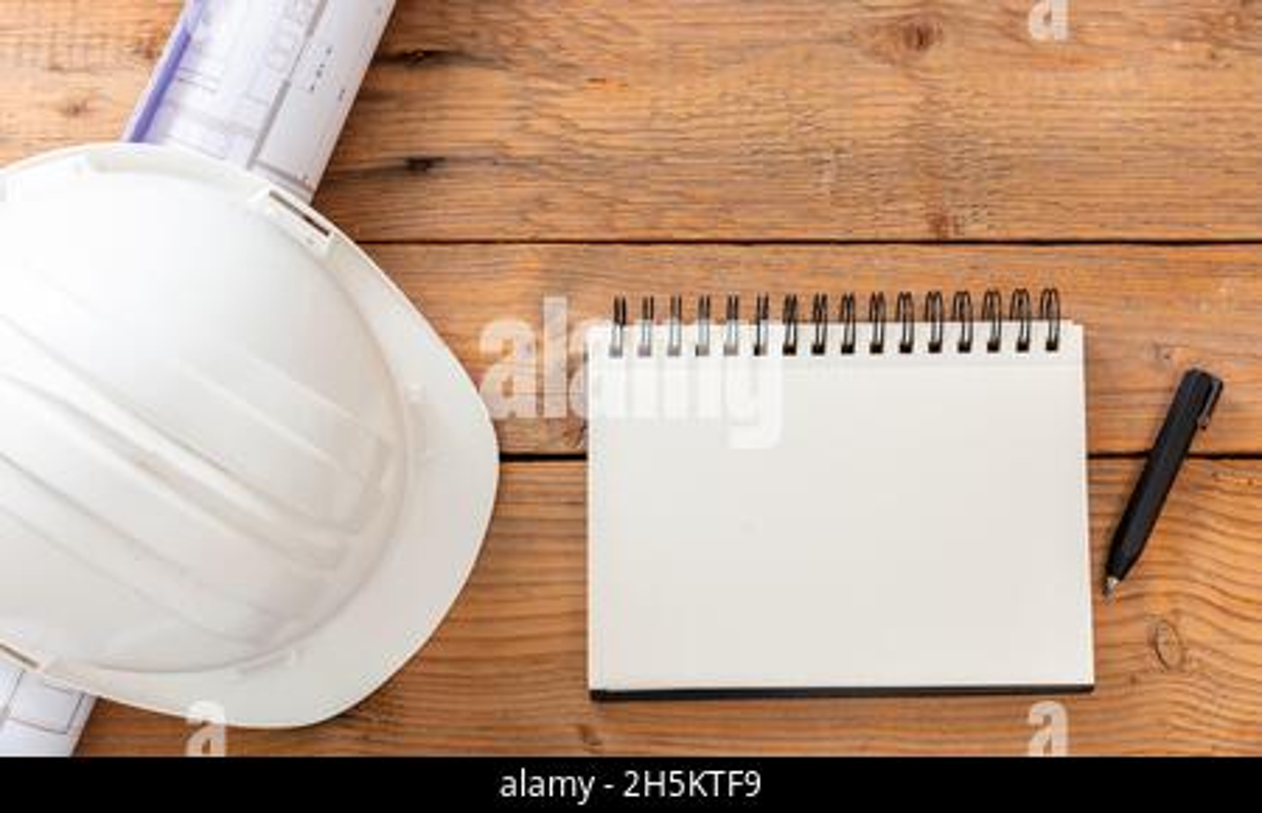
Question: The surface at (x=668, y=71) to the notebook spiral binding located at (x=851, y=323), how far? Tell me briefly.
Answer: Roughly 13.9 cm.

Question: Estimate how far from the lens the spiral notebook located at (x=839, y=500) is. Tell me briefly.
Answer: I'd say 94.1 cm.

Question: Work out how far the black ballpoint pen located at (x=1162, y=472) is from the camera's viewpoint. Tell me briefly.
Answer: 94.1 cm or so.

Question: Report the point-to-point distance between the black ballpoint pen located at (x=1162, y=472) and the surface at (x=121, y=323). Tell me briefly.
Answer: I'd say 44.6 cm.

